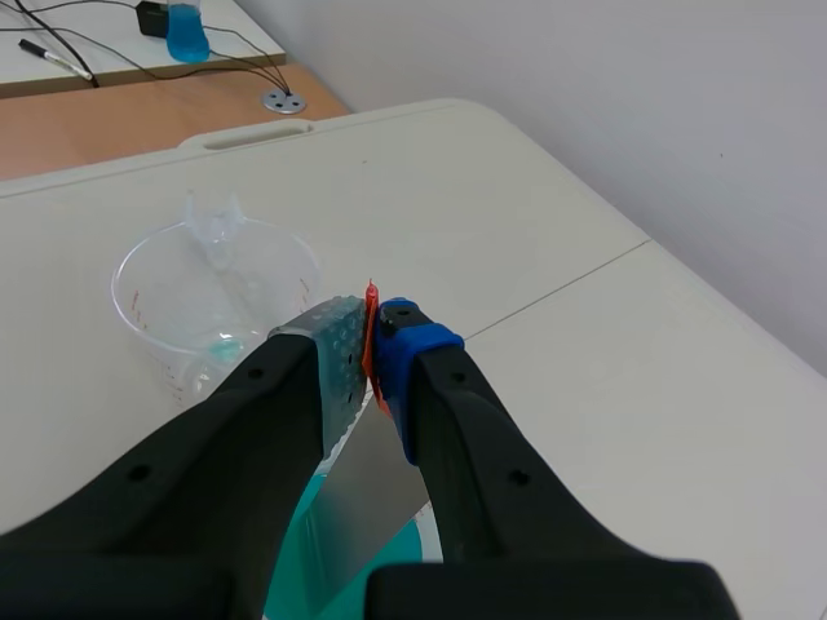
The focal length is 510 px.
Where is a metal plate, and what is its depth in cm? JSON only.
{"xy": [277, 102], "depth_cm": 88.3}
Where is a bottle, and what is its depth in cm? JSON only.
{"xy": [188, 45], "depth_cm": 88.0}
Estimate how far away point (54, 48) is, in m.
0.821
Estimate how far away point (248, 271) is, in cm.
28.6
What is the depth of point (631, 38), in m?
0.509
